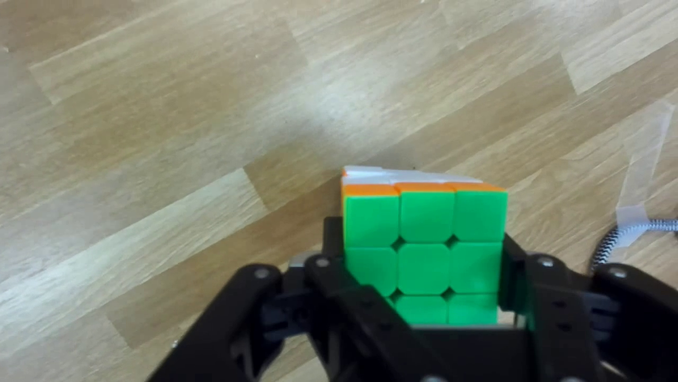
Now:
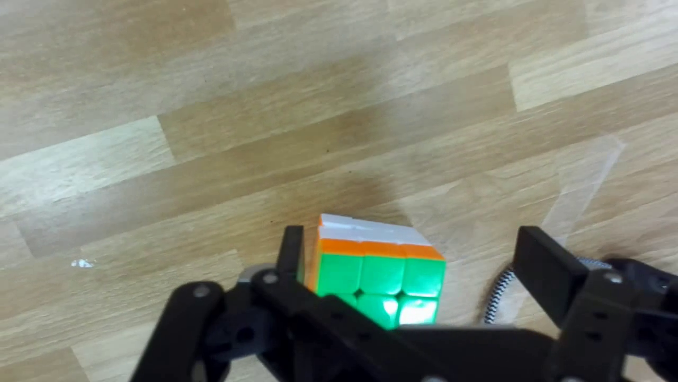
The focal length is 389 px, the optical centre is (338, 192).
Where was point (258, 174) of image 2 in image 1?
hidden
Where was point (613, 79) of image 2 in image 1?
[651, 49]
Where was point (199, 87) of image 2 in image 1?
[281, 130]
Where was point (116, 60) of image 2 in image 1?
[195, 119]
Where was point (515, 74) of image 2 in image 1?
[568, 60]
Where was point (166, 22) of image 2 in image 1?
[241, 72]
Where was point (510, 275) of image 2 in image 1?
[604, 253]
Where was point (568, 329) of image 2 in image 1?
on the gripper
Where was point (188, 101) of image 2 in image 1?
[272, 146]
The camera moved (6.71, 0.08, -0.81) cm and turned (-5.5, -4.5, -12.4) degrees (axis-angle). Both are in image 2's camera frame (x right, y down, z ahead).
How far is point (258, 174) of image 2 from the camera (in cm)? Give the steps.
In image 1: hidden, so can't triangulate
Depth by eye ≈ 21.3 cm
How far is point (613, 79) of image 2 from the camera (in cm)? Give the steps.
In image 1: (651, 49)
Lens distortion: small
With the camera's turn undone = (651, 49) rotated by (5.5, 4.5, 12.4) degrees = (748, 76)
Disparity in x = 748 - 613 = 135 px
Pixels from centre = 748 - 338 = 410 px
Depth = (focal length × move right - pixels from centre × move ahead) / disparity = (389 × 6.71 - 410 × (-0.81)) / 135 = (2610.19 - (-332.1)) / 135 = 2942.29 / 135 = 21.8 cm
